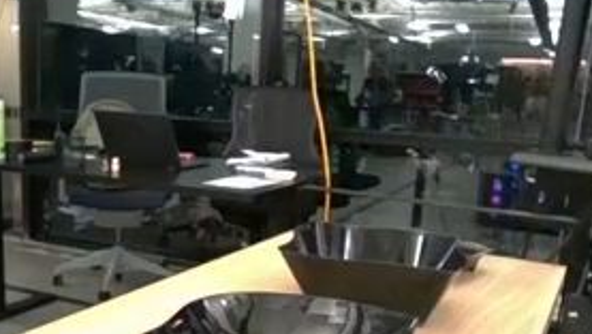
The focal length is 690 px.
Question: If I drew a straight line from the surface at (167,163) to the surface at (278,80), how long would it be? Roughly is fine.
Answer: About 1.4 metres.

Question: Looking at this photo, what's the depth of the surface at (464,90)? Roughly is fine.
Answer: About 3.9 metres.

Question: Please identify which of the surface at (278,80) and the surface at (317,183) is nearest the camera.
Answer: The surface at (317,183).

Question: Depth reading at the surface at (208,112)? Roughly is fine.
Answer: About 3.9 metres.

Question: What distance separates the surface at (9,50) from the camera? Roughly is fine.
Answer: About 4.0 metres.

